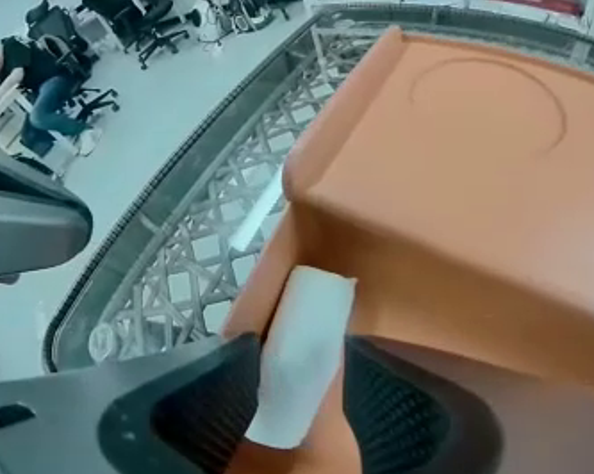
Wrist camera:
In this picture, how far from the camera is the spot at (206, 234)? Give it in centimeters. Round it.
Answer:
Close to 22 centimeters.
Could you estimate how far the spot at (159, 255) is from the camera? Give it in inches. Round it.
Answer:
The spot at (159, 255) sits about 9 inches away.
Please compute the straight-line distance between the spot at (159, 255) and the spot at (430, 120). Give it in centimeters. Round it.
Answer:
About 23 centimeters.
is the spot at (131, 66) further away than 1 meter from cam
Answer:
Yes
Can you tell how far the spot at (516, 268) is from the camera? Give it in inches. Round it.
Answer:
It's 3 inches away.
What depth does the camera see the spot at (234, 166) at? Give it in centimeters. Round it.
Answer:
Roughly 25 centimeters from the viewpoint.
